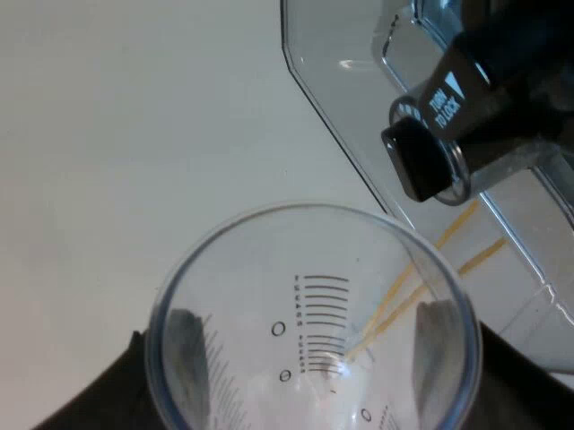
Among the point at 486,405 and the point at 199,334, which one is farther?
the point at 199,334

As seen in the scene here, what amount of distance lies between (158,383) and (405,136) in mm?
90

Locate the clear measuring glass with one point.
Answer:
(314,269)

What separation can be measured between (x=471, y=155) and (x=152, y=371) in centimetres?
8.9

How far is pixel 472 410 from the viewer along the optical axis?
0.292 ft

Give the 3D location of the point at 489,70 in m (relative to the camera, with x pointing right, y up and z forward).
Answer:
(0.034, 0.028, 0.097)

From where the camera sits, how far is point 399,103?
14.6 centimetres

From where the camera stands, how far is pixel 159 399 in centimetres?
8.6

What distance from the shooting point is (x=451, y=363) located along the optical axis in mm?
96

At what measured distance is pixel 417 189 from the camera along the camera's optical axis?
147 mm

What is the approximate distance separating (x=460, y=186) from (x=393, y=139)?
22 mm

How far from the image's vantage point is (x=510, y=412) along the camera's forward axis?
0.247 feet

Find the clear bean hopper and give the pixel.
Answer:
(359, 99)

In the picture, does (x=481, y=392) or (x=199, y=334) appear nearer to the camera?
(x=481, y=392)

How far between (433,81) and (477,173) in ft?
0.12

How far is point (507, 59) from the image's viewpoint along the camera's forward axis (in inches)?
3.83

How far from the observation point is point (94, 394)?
0.08 metres

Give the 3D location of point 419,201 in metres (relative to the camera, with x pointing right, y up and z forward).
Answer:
(0.034, 0.008, 0.149)
